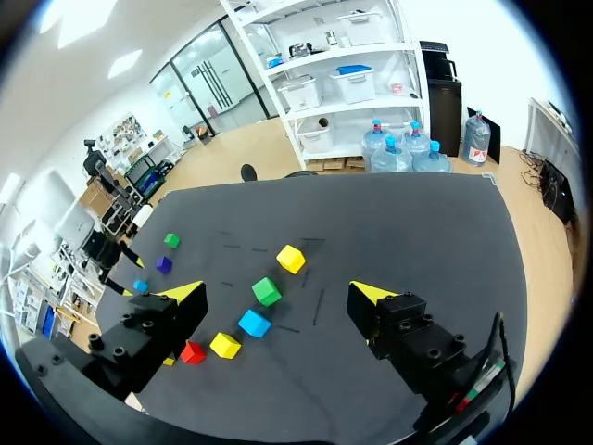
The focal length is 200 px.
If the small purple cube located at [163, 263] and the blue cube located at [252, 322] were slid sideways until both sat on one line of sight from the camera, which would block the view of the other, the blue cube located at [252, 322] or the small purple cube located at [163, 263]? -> The blue cube.
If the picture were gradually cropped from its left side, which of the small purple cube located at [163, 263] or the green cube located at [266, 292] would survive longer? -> The green cube.
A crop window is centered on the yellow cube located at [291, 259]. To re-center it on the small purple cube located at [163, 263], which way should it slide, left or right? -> Left.
